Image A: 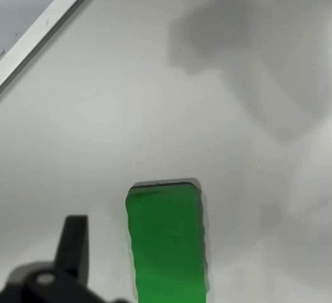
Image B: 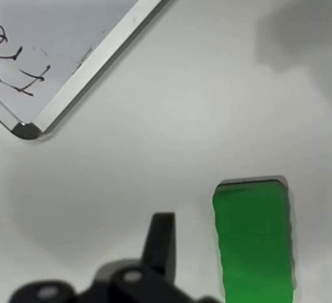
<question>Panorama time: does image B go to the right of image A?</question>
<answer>No</answer>
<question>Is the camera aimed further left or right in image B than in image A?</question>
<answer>Left</answer>
